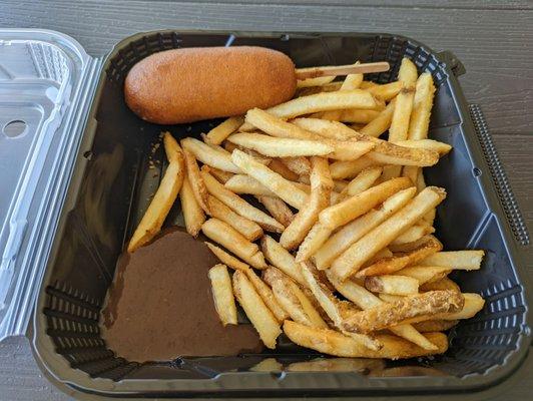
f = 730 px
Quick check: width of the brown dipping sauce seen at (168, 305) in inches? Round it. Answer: 3 inches
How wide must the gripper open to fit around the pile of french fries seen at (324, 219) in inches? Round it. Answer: 6 inches
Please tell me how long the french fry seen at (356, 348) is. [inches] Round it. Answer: 3 inches
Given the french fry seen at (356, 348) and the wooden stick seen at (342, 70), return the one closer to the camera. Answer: the french fry
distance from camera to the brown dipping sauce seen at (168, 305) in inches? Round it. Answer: 14 inches
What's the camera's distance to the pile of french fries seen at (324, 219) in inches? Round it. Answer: 13 inches
